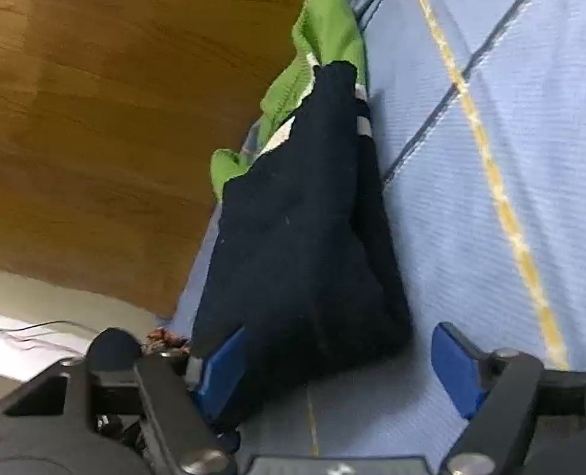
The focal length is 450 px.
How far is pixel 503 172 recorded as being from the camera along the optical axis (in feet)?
0.433

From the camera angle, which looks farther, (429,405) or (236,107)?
(236,107)

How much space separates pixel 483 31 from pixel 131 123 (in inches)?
18.87

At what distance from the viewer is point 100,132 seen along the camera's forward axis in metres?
0.545

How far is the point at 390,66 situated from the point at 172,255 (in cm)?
57.8

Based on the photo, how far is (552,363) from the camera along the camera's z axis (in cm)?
10.0

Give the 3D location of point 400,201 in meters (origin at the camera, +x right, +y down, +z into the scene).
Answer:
(0.045, -0.015, 0.189)

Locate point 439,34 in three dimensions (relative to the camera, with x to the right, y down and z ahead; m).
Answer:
(0.067, -0.095, 0.188)

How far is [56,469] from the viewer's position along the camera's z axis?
50mm

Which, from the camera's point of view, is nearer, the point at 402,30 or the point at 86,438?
the point at 86,438

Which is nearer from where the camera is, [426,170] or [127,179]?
[426,170]

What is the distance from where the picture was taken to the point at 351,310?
16.0cm

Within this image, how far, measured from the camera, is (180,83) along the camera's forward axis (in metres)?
0.500

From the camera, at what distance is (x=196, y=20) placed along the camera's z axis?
1.444 feet

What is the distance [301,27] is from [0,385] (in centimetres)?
100.1

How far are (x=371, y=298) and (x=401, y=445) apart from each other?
5.6 centimetres

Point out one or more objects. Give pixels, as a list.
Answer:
- sweater [299,224]

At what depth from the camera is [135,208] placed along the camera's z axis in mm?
653
